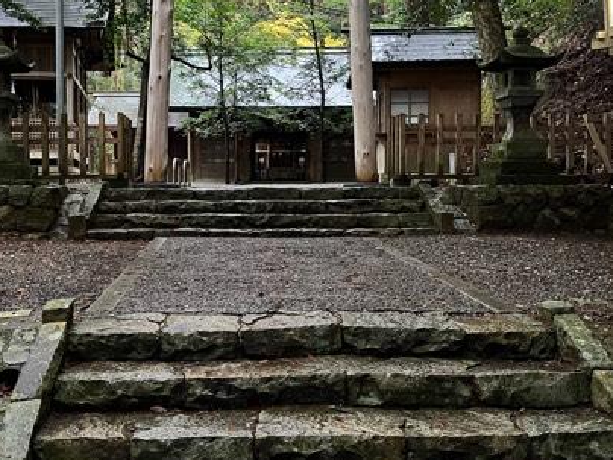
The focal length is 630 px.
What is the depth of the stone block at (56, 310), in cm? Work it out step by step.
Opposite edges: (41, 310), (75, 310)
True span ≈ 19.1 cm
Span in pixels = 75 - 41 = 34 px
Distance from the camera = focal length * true span / span in pixels = 630 * 19.1 / 34 = 353.9 cm
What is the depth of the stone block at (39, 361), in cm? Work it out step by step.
Opposite edges: (58, 321), (27, 401)
True span ≈ 42.9 cm
Span in pixels = sqrt((58 - 27)^2 + (401 - 321)^2) = 86 px
Distance from the camera = focal length * true span / span in pixels = 630 * 42.9 / 86 = 314.3 cm
